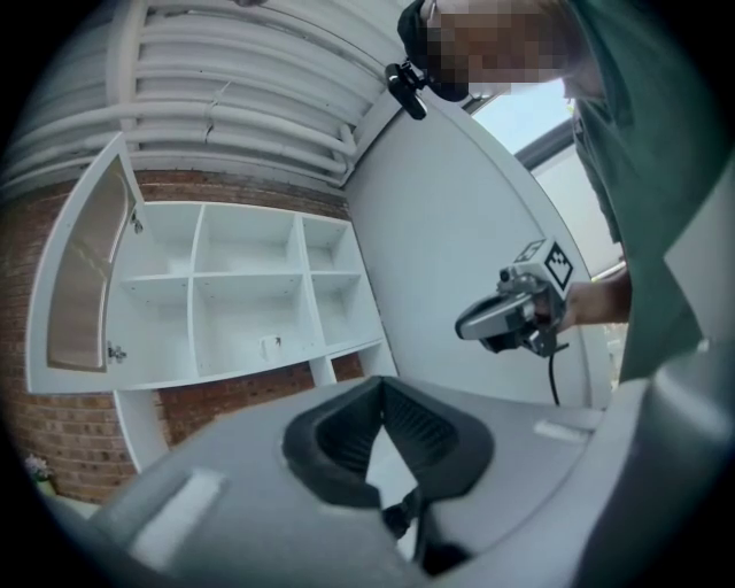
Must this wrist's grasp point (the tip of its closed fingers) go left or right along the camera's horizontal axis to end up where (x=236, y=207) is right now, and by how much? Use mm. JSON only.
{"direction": "left", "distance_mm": 562}

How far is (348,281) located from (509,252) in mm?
751

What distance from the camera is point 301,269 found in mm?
646

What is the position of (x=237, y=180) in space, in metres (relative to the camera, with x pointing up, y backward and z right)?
(0.748, -0.867, -0.921)

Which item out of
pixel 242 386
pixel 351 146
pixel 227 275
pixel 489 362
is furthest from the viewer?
pixel 351 146

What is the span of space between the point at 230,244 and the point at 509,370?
1434 millimetres

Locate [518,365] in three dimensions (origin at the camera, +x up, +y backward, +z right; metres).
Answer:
(-0.322, -0.601, 0.628)

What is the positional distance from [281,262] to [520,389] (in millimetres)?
1309

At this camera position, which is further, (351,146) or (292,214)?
(351,146)

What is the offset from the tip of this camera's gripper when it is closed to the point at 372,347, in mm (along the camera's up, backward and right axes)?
(-208, -690, -18)

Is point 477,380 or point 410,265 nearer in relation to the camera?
point 477,380

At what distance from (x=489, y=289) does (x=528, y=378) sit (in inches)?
17.15

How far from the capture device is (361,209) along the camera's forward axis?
1331 mm

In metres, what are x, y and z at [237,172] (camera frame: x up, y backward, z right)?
(0.827, -0.875, -0.950)

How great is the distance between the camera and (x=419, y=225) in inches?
37.37

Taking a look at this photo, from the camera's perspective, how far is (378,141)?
1139 mm

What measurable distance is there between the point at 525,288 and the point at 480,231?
65.4 centimetres

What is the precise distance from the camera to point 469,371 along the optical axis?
30.50 inches

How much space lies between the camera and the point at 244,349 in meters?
0.597

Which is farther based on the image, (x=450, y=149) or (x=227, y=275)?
(x=450, y=149)

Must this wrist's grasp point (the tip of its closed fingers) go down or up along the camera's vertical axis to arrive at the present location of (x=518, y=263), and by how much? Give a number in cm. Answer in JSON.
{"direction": "up", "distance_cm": 9.5}

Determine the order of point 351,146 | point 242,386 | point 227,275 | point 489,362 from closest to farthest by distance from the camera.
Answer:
point 227,275, point 242,386, point 489,362, point 351,146

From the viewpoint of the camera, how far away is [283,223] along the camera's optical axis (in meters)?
0.737

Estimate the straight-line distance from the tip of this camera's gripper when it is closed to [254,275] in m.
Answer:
0.593

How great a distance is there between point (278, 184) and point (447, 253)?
125.9 centimetres

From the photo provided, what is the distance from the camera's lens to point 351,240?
884 millimetres

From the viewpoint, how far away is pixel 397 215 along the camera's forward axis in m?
1.062
